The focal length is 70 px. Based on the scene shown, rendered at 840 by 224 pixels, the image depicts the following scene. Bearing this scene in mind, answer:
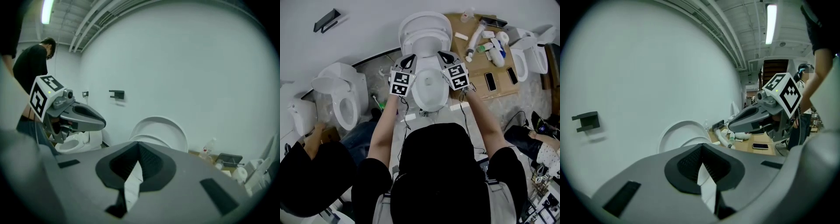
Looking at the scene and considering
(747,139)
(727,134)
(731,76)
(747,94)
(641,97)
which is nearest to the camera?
(641,97)

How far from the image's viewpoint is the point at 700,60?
81.2 cm

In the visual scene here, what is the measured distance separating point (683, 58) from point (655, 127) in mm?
750

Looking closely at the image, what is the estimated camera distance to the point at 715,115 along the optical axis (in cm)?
115.0

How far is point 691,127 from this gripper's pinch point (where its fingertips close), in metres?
0.318

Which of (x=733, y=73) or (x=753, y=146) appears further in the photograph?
(x=733, y=73)

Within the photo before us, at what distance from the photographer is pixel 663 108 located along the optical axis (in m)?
0.508

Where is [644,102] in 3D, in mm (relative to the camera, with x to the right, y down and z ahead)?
(-410, -61, 392)

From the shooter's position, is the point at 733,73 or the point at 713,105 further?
the point at 733,73

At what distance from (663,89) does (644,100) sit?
0.582ft

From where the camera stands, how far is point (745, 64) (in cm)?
221.1

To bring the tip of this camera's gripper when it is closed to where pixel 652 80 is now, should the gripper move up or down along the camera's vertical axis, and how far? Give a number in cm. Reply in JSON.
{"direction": "up", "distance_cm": 28.9}

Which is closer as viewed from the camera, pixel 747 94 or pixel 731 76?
pixel 731 76

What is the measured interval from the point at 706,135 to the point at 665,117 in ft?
1.202

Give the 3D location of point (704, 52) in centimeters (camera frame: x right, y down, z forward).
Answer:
(5.1, -98.3, 88.5)

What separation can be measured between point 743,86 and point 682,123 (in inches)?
197.17

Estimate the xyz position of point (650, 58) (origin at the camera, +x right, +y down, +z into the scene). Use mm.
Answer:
(-414, -430, 376)

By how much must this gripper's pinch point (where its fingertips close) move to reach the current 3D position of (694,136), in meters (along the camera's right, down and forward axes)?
(-0.051, 0.115, 0.314)

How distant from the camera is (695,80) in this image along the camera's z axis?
2.511ft

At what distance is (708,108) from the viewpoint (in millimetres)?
976

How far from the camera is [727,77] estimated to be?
165.8cm

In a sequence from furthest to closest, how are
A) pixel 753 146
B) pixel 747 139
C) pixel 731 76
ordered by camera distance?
pixel 731 76
pixel 747 139
pixel 753 146

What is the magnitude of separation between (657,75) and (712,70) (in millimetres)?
950

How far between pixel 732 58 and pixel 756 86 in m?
3.429

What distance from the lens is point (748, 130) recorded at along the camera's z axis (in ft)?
0.436

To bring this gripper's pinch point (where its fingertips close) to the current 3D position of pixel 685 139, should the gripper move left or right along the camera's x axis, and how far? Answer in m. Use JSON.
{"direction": "left", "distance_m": 0.103}

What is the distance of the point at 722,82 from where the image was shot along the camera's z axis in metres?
1.362
